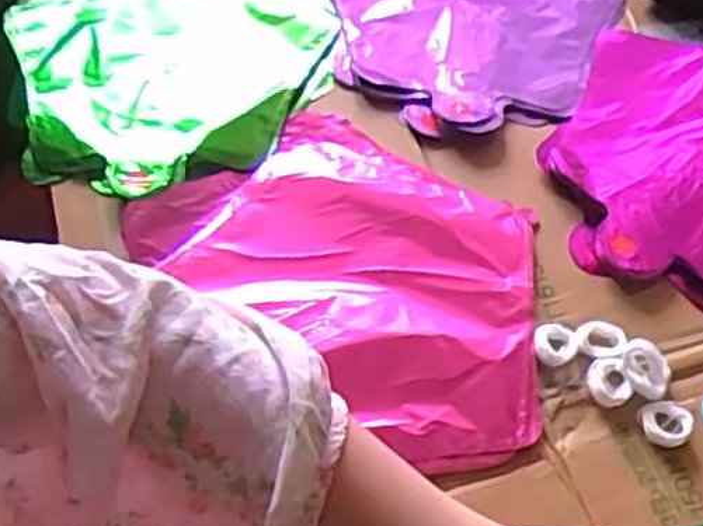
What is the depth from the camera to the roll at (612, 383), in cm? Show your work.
Edge pixels: (599, 358), (618, 407)
Real size across the line of sight ~ 3.0 cm
Size in the image = sqrt((618 - 599)**2 + (407 - 358)**2) = 53 px
Focal length ~ 860 px
Depth = focal length * real size / size in the image = 860 * 3.0 / 53 = 48.7 cm
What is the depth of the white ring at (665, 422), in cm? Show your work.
Edge pixels: (638, 422), (694, 422)
Real size across the line of sight ~ 3.1 cm
Size in the image = 694 - 638 = 56 px
Depth = focal length * real size / size in the image = 860 * 3.1 / 56 = 47.6 cm
